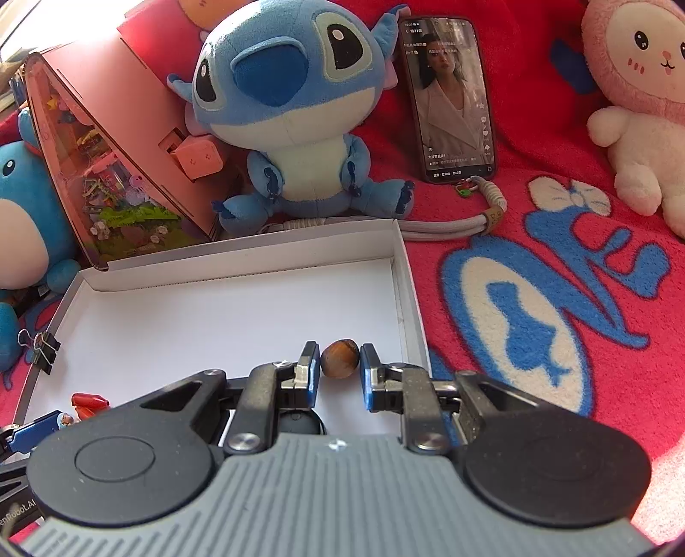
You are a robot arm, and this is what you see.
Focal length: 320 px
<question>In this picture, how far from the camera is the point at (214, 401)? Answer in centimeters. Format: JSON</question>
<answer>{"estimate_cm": 7.7}</answer>
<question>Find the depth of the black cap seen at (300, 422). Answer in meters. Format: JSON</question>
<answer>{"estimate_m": 0.135}</answer>
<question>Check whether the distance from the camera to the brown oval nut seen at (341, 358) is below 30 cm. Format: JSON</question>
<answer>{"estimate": true}</answer>
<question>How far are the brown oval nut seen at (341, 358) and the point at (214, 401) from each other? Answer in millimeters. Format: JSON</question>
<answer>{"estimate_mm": 91}</answer>
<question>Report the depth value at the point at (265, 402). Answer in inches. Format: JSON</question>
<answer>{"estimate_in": 2.9}</answer>
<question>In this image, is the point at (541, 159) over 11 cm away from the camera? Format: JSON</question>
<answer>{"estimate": true}</answer>
